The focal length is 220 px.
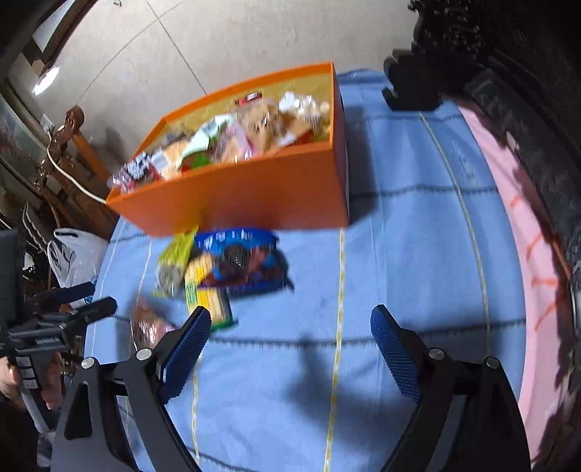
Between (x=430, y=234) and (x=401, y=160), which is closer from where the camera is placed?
(x=430, y=234)

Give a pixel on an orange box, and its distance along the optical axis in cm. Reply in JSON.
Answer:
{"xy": [236, 196], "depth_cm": 21.0}

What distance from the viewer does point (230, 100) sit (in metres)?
0.310

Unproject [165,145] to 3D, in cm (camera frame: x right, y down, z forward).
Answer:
(-20.0, -16.1, 28.6)

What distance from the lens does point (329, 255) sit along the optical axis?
0.769 ft

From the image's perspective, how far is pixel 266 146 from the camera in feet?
0.686

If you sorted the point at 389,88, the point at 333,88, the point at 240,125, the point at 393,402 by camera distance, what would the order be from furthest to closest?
the point at 389,88 → the point at 240,125 → the point at 333,88 → the point at 393,402

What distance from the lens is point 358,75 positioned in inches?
12.87

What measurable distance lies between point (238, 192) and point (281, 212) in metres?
0.049

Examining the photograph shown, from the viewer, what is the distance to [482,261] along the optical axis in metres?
0.173

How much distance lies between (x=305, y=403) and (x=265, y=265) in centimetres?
14.1

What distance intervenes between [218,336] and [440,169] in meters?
0.348

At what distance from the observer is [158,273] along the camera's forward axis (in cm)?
26.6

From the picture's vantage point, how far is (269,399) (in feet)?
0.599

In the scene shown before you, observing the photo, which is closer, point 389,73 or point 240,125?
point 240,125

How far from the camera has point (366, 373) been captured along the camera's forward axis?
17.0 cm

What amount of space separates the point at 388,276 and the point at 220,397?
0.220m

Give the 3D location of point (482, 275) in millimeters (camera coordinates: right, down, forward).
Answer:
(198, 30, 167)
